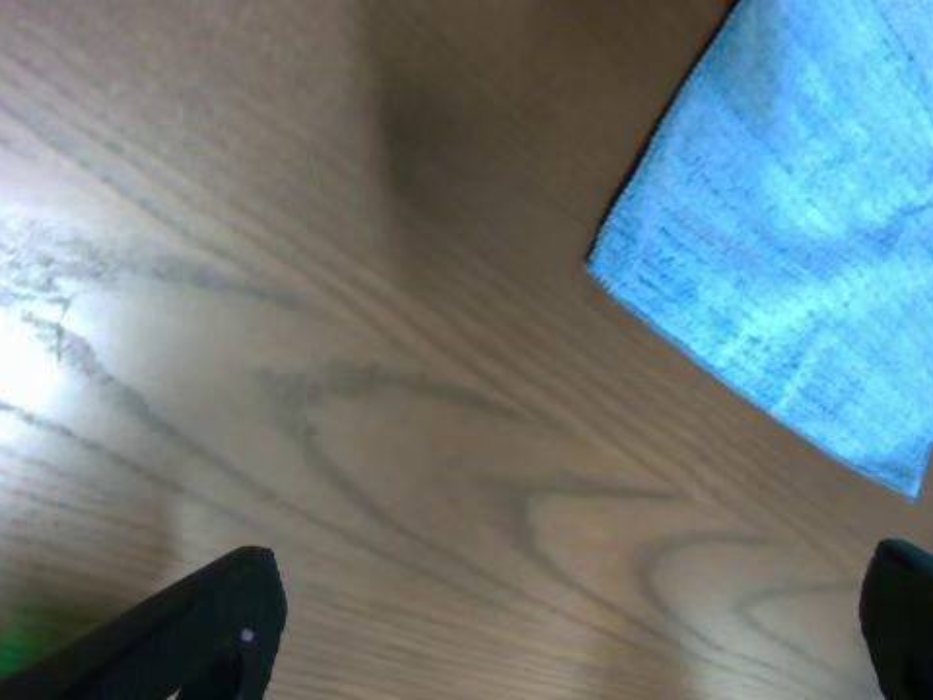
Q1. to reach the blue cloth at (898, 139) the gripper should move how much each direction in its frame
A1. Using the gripper's own axes, the move from the fingertips to the blue cloth at (898, 139) is 172 mm right, 29 mm up and 264 mm forward.

